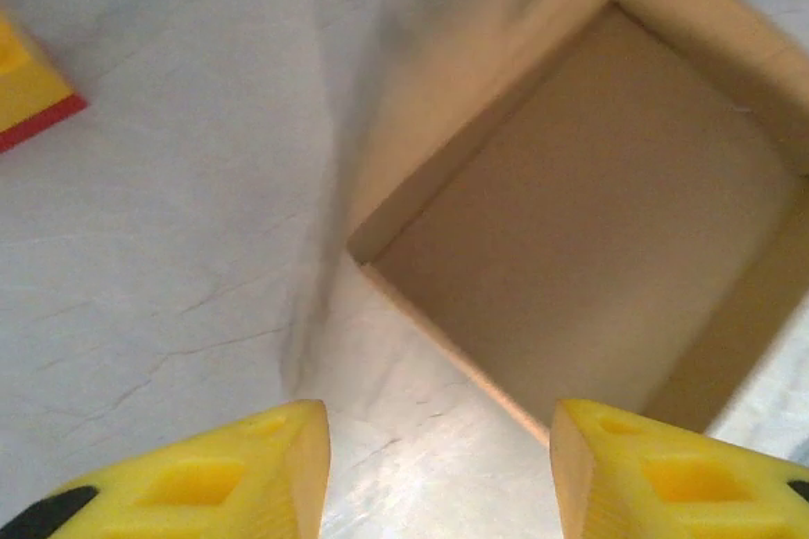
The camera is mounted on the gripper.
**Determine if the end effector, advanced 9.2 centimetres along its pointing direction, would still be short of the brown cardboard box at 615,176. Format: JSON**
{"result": true}

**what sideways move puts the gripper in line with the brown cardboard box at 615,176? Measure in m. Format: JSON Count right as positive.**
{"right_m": 0.091}

